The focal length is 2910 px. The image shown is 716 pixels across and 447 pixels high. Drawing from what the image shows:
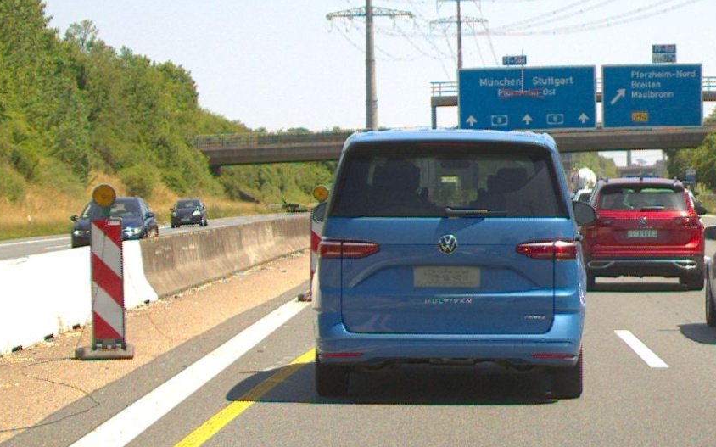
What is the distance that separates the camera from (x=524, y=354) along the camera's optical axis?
766 inches

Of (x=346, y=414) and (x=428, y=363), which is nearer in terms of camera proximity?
(x=346, y=414)

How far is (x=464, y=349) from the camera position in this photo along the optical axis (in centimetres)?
1942

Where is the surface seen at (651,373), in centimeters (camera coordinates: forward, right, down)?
(2288, 232, 118)

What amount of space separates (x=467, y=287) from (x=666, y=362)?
544 centimetres

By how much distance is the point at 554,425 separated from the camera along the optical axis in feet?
59.6

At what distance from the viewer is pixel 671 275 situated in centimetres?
4091

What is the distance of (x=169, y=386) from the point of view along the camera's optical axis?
70.3 ft

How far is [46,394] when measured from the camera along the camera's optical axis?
67.6 ft

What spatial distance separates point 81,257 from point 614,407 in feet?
38.3

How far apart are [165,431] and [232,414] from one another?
152 cm

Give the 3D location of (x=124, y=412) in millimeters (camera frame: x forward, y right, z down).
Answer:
(18909, -1510, 1214)

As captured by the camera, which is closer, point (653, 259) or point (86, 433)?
point (86, 433)

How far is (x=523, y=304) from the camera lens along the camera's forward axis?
64.1ft

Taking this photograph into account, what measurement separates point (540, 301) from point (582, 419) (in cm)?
116

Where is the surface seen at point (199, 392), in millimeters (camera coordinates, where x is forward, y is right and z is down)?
(20533, -1110, 1181)

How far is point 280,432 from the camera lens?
1763 cm

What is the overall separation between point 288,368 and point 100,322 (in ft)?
23.6

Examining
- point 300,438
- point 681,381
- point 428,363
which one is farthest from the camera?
point 681,381

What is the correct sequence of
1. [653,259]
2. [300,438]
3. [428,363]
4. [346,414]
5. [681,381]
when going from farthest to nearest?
[653,259] → [681,381] → [428,363] → [346,414] → [300,438]

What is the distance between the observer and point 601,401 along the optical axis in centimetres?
1996

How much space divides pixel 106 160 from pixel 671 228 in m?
17.2
